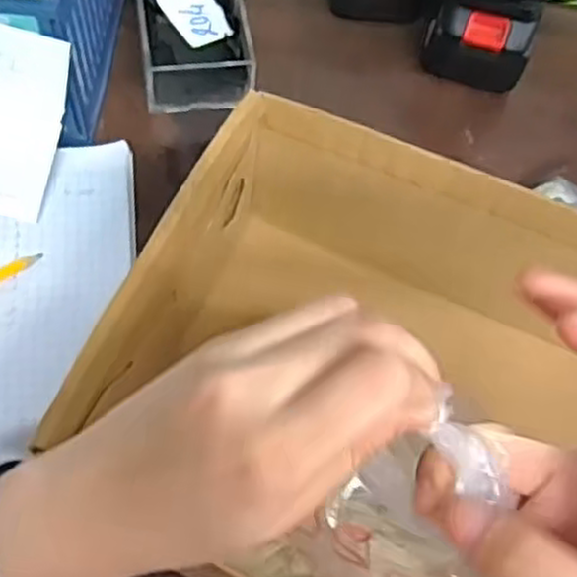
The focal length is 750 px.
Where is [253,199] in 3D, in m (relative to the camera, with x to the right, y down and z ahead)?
(-0.024, -0.059, 0.502)

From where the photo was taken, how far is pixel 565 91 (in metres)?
0.605

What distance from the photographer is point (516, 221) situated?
426mm

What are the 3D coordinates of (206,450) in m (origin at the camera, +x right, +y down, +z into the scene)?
(-0.024, 0.047, 0.219)

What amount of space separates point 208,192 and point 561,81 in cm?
35.0

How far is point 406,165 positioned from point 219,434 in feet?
0.804

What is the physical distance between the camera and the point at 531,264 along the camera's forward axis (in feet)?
1.448

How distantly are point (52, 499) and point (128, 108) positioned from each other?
15.03 inches

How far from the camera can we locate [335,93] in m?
0.582

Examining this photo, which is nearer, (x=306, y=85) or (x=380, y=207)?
(x=380, y=207)

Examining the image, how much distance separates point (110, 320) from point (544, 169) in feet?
1.209

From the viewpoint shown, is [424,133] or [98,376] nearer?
[98,376]

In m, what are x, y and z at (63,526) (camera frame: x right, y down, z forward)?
(-0.074, 0.078, 0.245)

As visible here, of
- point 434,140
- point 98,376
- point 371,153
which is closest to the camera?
point 98,376

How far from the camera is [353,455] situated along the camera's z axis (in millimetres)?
234

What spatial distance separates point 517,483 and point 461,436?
3.3 centimetres

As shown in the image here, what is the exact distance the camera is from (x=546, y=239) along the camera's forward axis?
0.426 m

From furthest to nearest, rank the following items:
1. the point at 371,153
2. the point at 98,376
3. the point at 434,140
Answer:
the point at 434,140 > the point at 371,153 > the point at 98,376

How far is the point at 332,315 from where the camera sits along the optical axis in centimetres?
23.8

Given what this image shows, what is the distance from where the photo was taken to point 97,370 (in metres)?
0.340

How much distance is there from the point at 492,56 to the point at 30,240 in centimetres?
36.0

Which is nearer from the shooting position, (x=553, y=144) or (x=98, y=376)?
(x=98, y=376)

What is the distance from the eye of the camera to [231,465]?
0.707 ft
